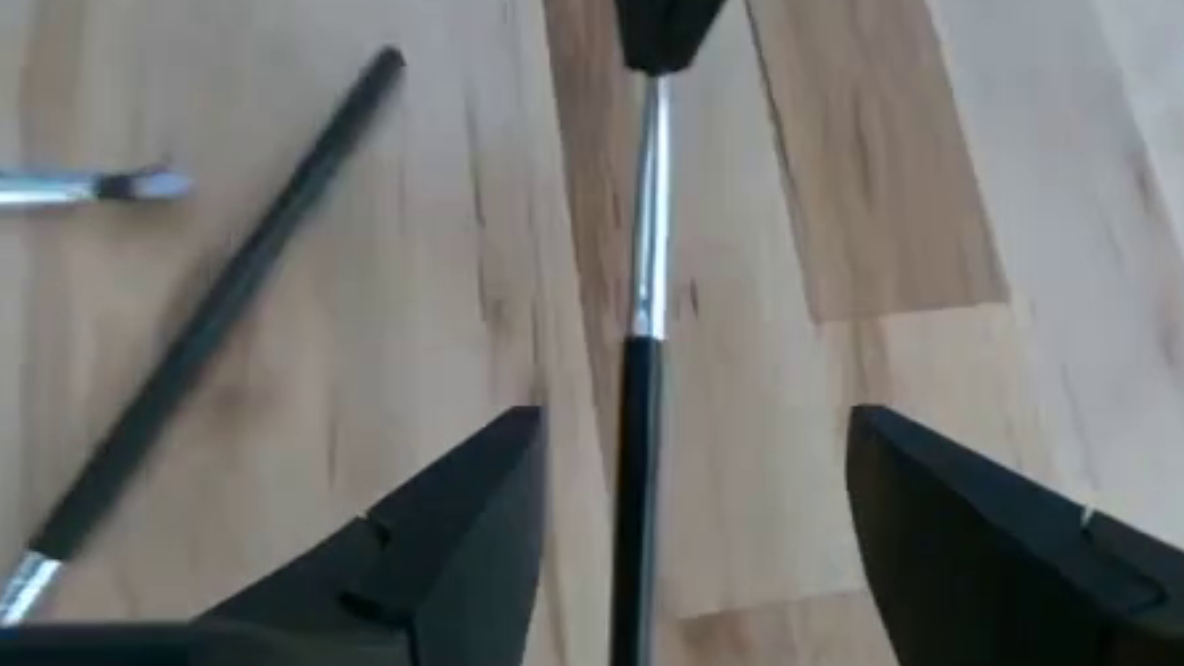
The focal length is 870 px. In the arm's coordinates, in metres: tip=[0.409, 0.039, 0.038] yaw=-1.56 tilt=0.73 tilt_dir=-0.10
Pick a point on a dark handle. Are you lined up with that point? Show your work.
Dark handle: pixel (168, 386)
Spot straight below the gripper: (659, 487)
Offset right in the image ≈ -0.083 m
Offset up in the image ≈ 0.013 m
Image right, in the arm's axes = (cos(yaw), sin(yaw)) = (cos(-1.56), sin(-1.56)) = (0.011, -1.000)
Image up, in the arm's axes = (-sin(yaw), cos(yaw)) = (1.000, 0.011)
Move = offset right × image right + offset up × image up = -0.083 × (0.011, -1.000) + 0.013 × (1.000, 0.011) = (0.012, 0.083) m
New position = tip + move = (0.409, 0.039) + (0.012, 0.083) = (0.421, 0.122) m
Distance to move = √(0.012² + 0.083²) = 0.084 m
Lined up (within 0.02 m)? 0.084 ≥ 0.02, so no
